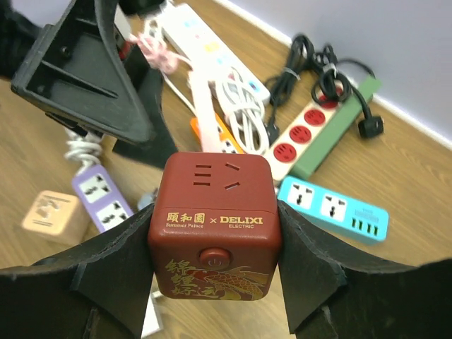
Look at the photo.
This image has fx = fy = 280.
Q1. If this shot were displayed unmirrored, unlike a selfie preview, is the red DELIXI cube adapter at (214, 239) on the right or left of the blue power strip at (332, 211)?
A1. Left.

Q2. After a quarter turn to the right, which edge would the blue power strip at (332, 211) be closer to, the top or bottom?
A2. Bottom.

Q3. Which thirds line could the purple USB strip at (107, 207) reach without crossing the centre of the frame: left or right?
A3. Left.

Q4. If someone named the wrong side of the purple USB strip at (107, 207) for the red DELIXI cube adapter at (214, 239) from the camera's view, which side would the error say: right or left?
A4. Left.

